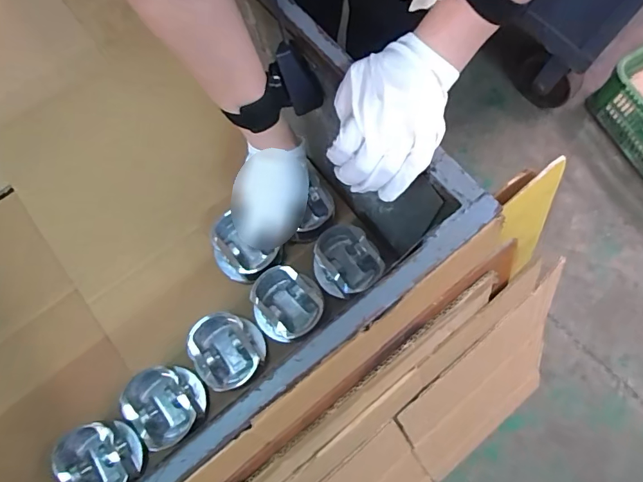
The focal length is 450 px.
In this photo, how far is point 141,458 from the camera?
0.547 metres

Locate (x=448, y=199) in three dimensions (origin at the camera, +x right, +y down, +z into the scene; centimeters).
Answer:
(11.3, -3.7, 39.7)

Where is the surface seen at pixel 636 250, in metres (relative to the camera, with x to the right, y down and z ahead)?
(0.758, 0.022, 1.073)

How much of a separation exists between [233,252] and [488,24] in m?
0.392

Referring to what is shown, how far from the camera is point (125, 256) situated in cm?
63.0

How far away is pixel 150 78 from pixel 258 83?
14.20 inches

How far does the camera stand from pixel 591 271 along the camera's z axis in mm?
1044

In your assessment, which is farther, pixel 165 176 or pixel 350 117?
pixel 165 176

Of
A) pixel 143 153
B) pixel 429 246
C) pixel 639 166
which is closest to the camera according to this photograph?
pixel 429 246

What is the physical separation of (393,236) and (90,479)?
0.471 meters

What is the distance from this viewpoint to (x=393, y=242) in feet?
1.957

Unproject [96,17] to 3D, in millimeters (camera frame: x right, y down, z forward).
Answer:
(-390, -387, 772)

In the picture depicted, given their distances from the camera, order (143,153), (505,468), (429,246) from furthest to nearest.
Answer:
(505,468) > (143,153) > (429,246)

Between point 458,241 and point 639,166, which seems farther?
point 639,166

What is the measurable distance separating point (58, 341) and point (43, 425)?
106mm

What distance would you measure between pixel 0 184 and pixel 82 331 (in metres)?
0.278

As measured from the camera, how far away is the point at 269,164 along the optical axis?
52.8cm

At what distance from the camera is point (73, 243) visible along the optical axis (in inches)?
25.36

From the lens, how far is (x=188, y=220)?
661 mm

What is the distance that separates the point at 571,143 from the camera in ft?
3.827

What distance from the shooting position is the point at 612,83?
1.063m

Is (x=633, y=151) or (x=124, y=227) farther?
(x=633, y=151)

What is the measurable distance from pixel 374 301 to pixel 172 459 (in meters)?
0.194
